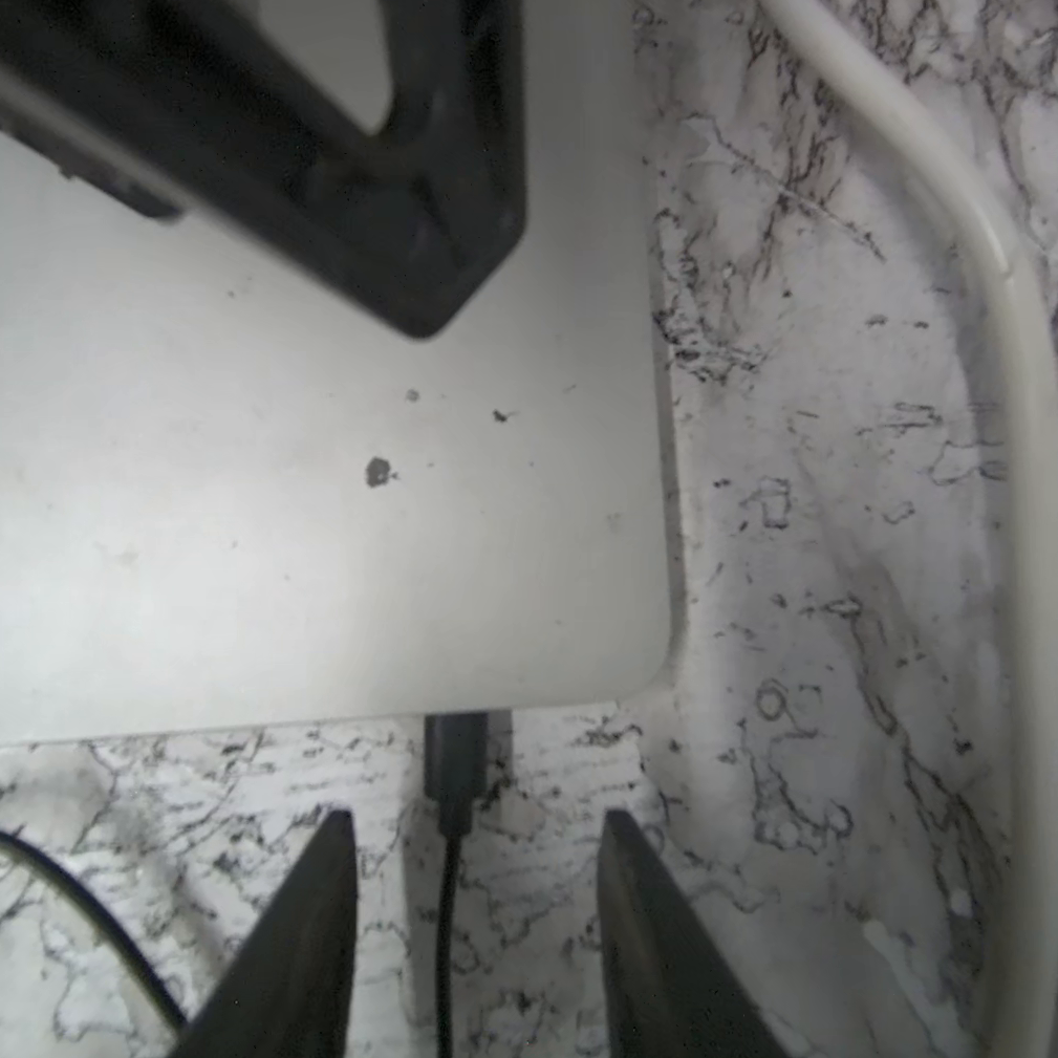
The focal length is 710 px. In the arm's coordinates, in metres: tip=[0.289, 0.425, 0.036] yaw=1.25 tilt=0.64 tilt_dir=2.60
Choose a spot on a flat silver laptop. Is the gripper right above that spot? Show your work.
Flat silver laptop: pixel (46, 502)
Where the gripper would land: (472, 822)
Gap right in the image: about -0.064 m
Gap up in the image: about 0.045 m
Image right, in the arm's axes = (cos(yaw), sin(yaw)) = (cos(1.25), sin(1.25)) = (0.315, 0.949)
Image up, in the arm's axes = (-sin(yaw), cos(yaw)) = (-0.949, 0.315)
Move = gap right * image right + gap up * image up = -0.064 * (0.315, 0.949) + 0.045 * (-0.949, 0.315) = (-0.063, -0.047) m
New position = tip + move = (0.289, 0.425) + (-0.063, -0.047) = (0.226, 0.378) m
Length of the move = sqrt((-0.063)^2 + (-0.047)^2) = 0.079 m
Lined up (within 0.02 m)? 0.079 >= 0.02, so no
